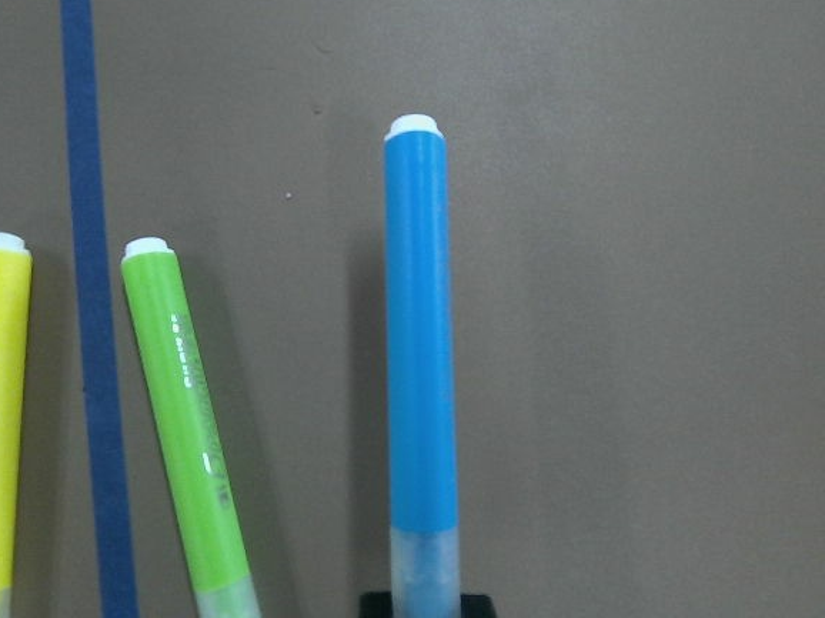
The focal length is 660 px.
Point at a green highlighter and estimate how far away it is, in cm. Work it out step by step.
Location: (186, 420)
Edges: (157, 438), (216, 424)
Apparent span = √((216 − 157)² + (438 − 424)²) = 61 px
True span ≈ 1.6 cm
Distance from the camera = focal length × true span / apparent span = 660 × 1.6 / 61 = 17.3 cm
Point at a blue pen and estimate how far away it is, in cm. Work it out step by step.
Location: (421, 363)
Edges: (386, 367), (453, 365)
Apparent span = √((453 − 386)² + (367 − 365)²) = 67 px
True span ≈ 1.5 cm
Distance from the camera = focal length × true span / apparent span = 660 × 1.5 / 67 = 14.8 cm
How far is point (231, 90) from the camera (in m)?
0.21
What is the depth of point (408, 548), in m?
0.14
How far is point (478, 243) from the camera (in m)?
0.20
